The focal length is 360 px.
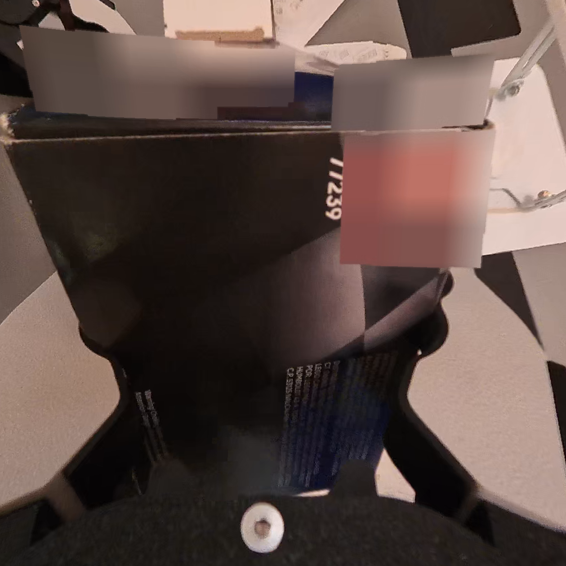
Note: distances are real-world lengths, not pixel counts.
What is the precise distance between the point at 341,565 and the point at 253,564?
1.1cm

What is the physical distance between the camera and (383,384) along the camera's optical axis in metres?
0.104

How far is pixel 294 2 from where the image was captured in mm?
434

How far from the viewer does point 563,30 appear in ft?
0.886

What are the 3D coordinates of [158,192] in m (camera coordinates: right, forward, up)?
(-0.023, 0.063, 0.016)

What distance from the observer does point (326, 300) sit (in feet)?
0.273

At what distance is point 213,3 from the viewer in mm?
182

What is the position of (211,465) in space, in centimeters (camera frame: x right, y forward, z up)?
(-2.2, 10.9, -5.5)

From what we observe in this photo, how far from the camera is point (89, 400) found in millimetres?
70

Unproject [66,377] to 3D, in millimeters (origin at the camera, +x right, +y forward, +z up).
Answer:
(-46, 74, -20)

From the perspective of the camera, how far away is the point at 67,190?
0.060 metres

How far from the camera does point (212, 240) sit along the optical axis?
0.070 metres

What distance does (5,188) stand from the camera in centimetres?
41.2
